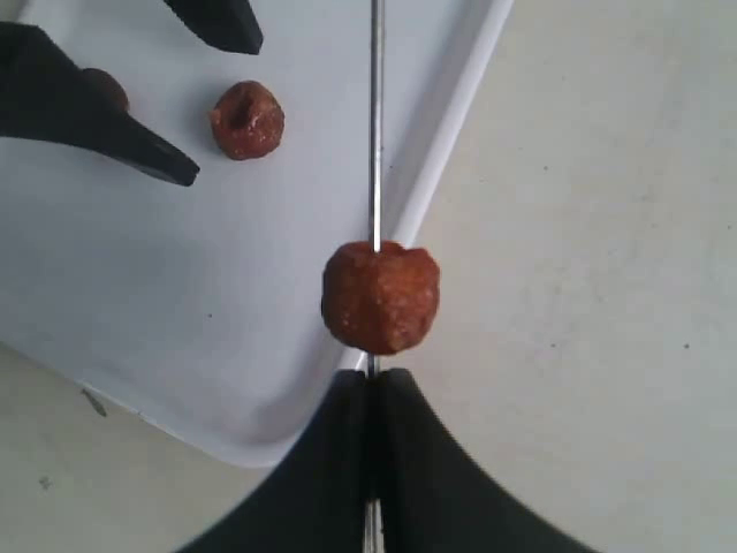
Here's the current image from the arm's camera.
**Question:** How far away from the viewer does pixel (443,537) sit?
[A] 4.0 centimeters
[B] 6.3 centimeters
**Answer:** B

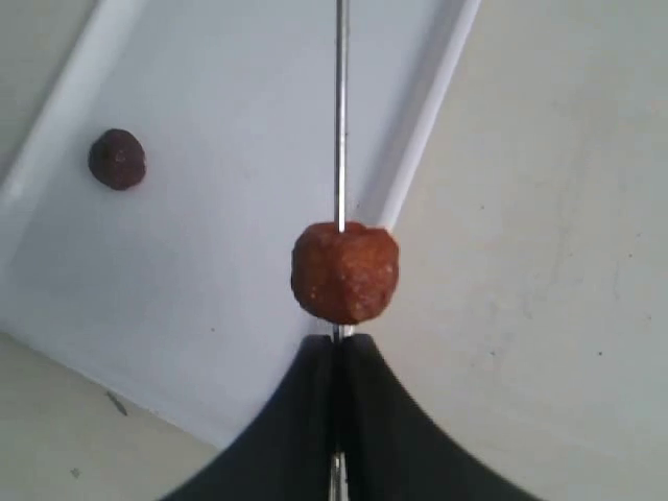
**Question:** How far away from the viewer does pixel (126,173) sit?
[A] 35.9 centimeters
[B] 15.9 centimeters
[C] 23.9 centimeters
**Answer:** C

